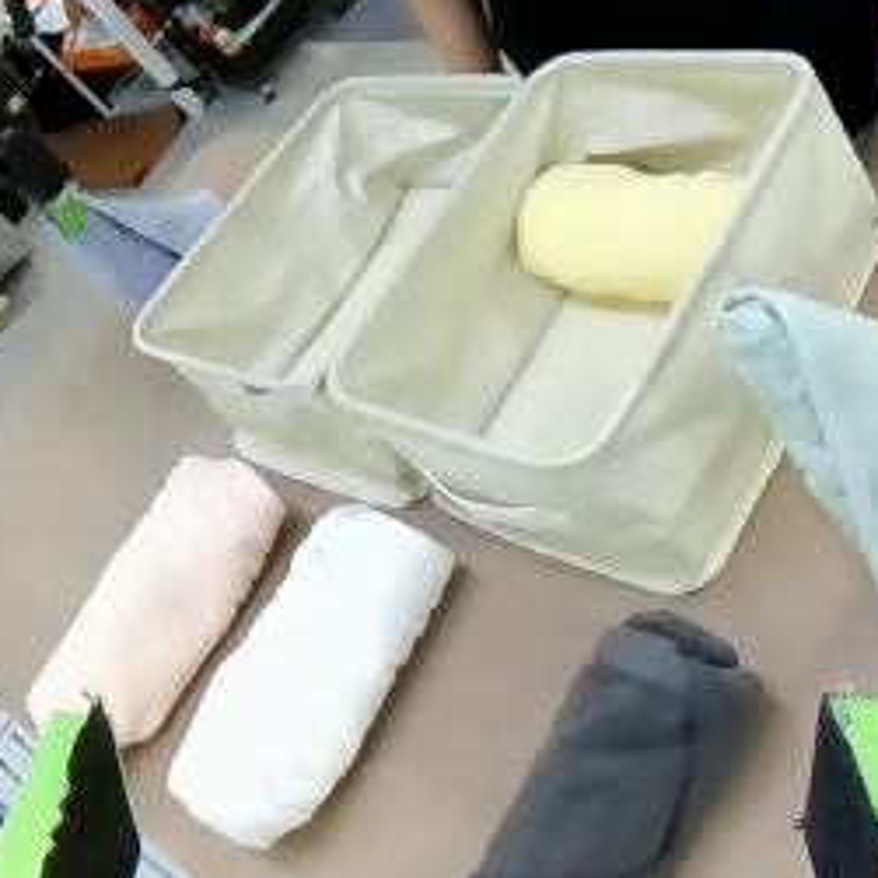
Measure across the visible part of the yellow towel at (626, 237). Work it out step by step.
Physical span ~ 8.2 cm
Edge pixels: (622, 298), (632, 169)
Span in pixels = sqrt((632 - 622)**2 + (298 - 169)**2) = 129 px
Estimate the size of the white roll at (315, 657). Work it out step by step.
Physical span ~ 20.9 cm
Edge pixels: (220, 835), (391, 517)
Span in pixels = sqrt((391 - 220)**2 + (835 - 517)**2) = 361 px
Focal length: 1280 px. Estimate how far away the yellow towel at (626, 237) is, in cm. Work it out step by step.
Distance from the camera = focal length * physical span / span in pixels = 1280 * 8.2 / 129 = 81.4 cm
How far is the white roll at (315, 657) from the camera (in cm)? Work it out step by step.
Distance from the camera = focal length * physical span / span in pixels = 1280 * 20.9 / 361 = 74.1 cm
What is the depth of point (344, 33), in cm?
335.8
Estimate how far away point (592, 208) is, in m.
0.79
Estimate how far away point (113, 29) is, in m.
3.29
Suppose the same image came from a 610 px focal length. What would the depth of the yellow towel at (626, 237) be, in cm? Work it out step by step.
Distance from the camera = focal length * physical span / span in pixels = 610 * 8.2 / 129 = 38.8 cm
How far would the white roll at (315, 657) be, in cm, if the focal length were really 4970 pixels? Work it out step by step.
Distance from the camera = focal length * physical span / span in pixels = 4970 * 20.9 / 361 = 287.7 cm
